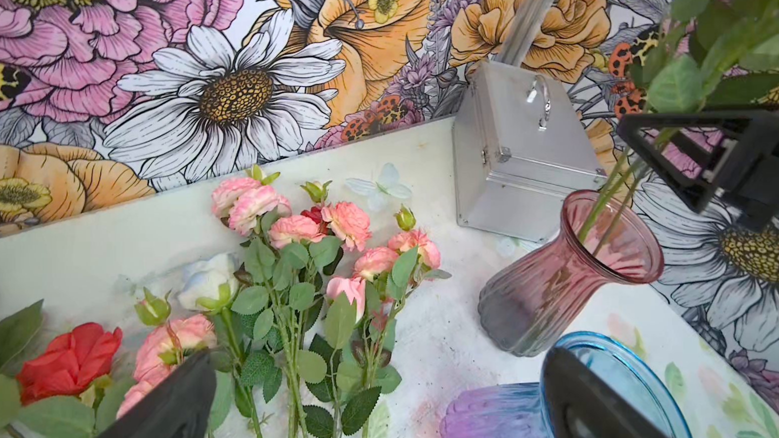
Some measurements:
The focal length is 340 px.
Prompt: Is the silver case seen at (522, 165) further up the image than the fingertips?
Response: Yes.

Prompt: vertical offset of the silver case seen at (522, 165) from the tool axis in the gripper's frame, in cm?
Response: Down by 10.6 cm.

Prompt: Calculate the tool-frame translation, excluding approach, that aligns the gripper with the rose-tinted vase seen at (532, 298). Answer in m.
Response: Right by 0.172 m, then down by 0.203 m.

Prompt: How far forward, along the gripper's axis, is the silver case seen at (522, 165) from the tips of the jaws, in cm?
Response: 36.3 cm.

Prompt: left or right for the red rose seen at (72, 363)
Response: Left.

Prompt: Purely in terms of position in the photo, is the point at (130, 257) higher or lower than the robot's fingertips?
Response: Higher.

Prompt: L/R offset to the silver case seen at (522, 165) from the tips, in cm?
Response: Right by 19.2 cm.

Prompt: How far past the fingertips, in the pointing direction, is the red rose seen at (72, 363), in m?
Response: 0.146 m.

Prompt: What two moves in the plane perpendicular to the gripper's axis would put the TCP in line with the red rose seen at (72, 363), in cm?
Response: Left by 29.2 cm, then down by 19.8 cm.

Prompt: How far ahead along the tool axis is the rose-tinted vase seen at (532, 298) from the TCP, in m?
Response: 0.228 m.

